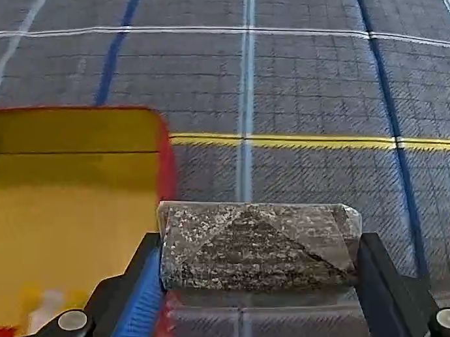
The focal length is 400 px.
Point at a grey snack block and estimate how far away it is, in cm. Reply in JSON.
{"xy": [258, 247], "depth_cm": 11.1}
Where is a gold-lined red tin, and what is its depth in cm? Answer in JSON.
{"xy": [17, 191], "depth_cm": 22.2}
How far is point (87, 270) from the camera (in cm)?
20.1
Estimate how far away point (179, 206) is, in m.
0.117
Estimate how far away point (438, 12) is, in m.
0.359
